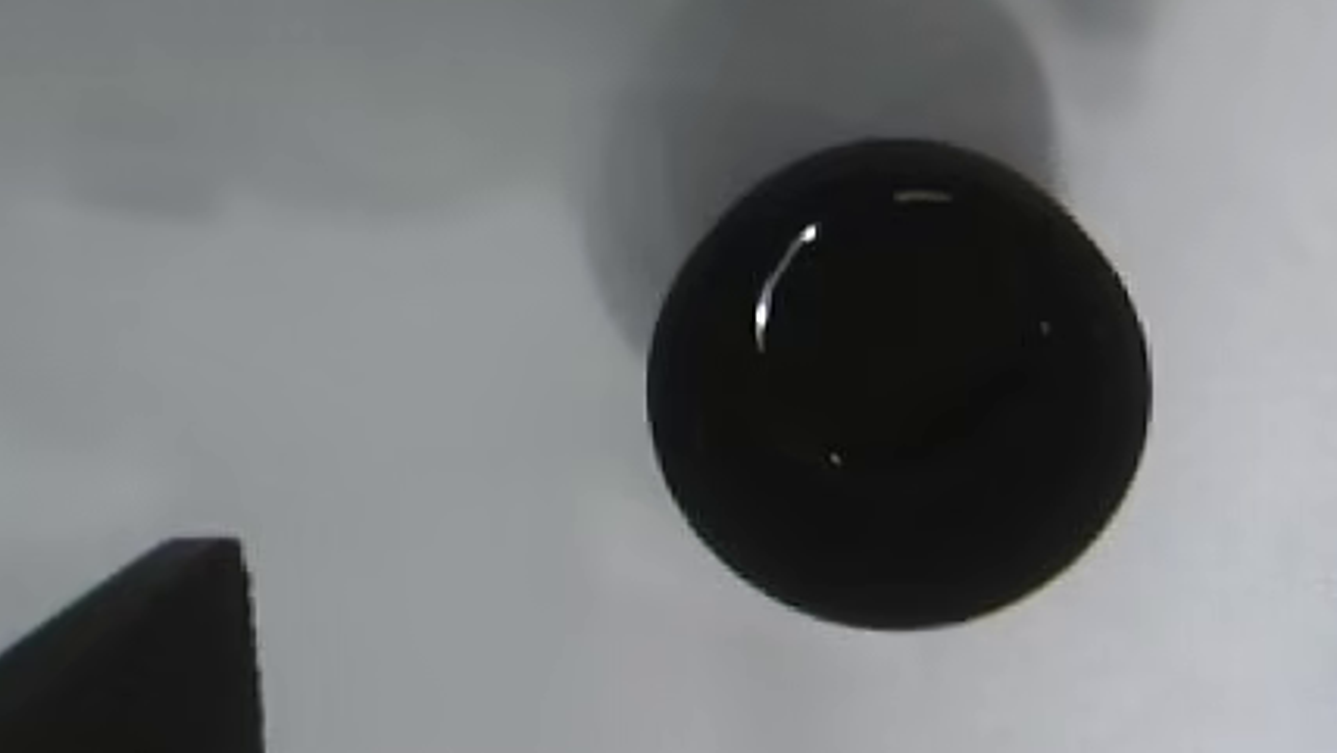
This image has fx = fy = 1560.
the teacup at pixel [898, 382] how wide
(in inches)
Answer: ~2 in
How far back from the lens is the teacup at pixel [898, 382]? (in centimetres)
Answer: ~17 cm
